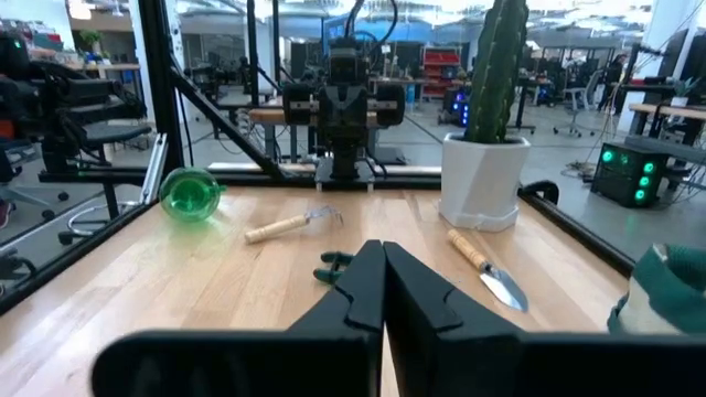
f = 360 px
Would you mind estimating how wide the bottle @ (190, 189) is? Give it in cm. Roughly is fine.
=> around 9 cm
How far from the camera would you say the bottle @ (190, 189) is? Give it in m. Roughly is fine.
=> around 0.57 m
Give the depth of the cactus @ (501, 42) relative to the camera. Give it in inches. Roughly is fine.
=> around 20 in
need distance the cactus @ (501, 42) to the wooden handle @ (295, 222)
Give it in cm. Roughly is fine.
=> around 40 cm
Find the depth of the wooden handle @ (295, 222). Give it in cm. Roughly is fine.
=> around 55 cm
